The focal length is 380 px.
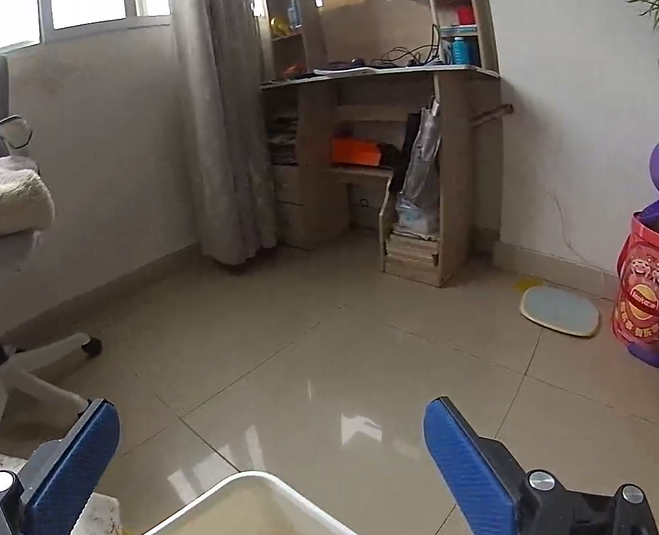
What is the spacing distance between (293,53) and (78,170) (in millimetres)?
1105

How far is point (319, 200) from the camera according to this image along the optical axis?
159.6 cm

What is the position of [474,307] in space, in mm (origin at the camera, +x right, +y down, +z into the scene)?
(461, 116, 1128)

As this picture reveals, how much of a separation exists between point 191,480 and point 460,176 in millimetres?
1175

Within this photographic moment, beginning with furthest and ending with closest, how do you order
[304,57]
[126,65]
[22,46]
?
[304,57] → [126,65] → [22,46]

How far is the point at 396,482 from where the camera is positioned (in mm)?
613

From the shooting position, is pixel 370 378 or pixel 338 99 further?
pixel 338 99

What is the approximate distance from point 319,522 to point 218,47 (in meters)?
1.375

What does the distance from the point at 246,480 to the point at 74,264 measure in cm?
121.3

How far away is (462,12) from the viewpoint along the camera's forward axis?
106.7 centimetres

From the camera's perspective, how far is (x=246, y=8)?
1.201 m

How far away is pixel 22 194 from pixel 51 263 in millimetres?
760

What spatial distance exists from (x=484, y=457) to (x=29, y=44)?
5.151ft

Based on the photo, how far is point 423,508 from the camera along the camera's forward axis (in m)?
0.554

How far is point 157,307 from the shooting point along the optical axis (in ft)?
4.097

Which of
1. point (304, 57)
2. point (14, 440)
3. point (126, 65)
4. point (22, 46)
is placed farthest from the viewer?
point (304, 57)

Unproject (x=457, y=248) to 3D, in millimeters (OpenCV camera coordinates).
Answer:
(459, -73, 1300)

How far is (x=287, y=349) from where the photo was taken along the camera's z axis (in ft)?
3.299

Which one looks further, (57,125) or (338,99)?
(338,99)

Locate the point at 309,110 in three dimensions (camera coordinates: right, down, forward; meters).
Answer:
(-0.065, -0.634, 1.439)

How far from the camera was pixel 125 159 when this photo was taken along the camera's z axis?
1.254 metres

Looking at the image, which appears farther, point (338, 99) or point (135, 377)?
point (338, 99)

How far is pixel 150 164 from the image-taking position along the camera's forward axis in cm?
133.9
